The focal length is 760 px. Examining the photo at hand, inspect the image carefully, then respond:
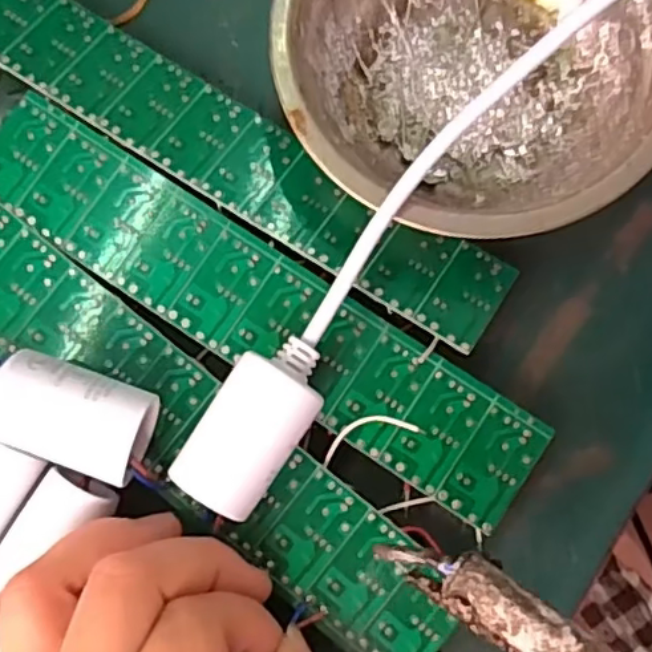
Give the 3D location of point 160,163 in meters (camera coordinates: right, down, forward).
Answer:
(-0.054, -0.053, 0.253)

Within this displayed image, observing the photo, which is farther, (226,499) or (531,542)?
(531,542)

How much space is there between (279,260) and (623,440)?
127 millimetres

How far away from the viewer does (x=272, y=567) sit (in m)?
0.232

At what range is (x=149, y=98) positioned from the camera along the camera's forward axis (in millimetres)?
261

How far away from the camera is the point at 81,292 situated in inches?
9.78

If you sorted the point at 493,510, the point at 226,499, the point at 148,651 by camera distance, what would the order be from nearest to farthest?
the point at 148,651 < the point at 226,499 < the point at 493,510

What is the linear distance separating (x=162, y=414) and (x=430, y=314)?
0.090 meters

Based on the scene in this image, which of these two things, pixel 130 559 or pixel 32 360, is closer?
pixel 130 559

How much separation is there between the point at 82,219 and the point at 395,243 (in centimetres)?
10.3

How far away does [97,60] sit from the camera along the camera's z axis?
0.869 ft

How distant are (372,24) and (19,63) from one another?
0.401 feet

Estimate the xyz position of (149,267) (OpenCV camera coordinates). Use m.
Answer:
(-0.057, -0.019, 0.250)

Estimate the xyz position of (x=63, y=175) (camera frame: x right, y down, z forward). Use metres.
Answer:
(-0.087, -0.049, 0.255)

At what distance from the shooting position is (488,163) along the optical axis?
0.886 feet

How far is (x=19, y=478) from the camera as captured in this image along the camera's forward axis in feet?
0.747

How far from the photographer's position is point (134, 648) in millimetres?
183

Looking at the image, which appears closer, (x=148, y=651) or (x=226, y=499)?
(x=148, y=651)

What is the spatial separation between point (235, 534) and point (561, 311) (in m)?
0.132

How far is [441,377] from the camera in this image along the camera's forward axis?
0.240m

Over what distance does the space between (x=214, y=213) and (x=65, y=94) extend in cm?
6.5

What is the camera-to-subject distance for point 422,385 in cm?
24.0

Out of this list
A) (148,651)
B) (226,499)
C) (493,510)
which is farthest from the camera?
(493,510)
